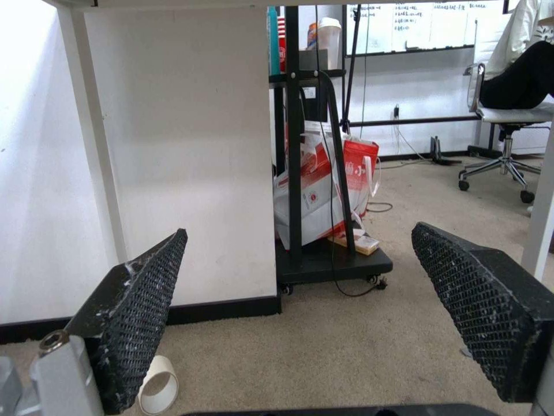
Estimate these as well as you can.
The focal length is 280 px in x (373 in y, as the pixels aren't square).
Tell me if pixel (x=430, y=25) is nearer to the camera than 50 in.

No

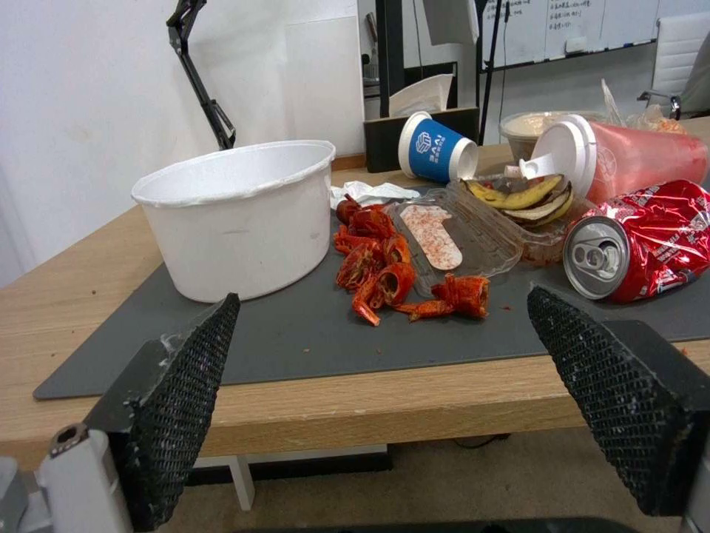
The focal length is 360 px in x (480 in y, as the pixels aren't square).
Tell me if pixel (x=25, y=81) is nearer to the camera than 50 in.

Yes

